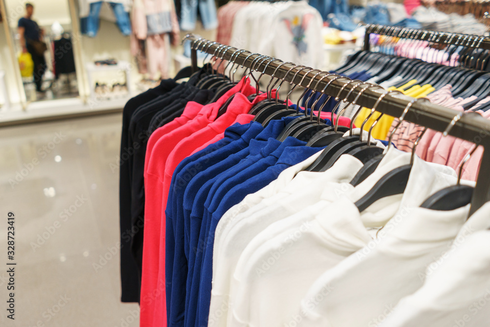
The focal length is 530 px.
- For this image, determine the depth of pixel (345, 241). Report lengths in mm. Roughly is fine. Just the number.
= 764
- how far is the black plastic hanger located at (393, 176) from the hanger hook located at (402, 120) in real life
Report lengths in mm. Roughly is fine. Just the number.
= 93
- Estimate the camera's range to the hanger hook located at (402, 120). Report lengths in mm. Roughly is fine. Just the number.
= 823
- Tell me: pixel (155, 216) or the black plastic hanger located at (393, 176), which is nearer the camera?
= black plastic hanger located at (393, 176)
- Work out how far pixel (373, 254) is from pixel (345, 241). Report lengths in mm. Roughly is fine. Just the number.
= 47
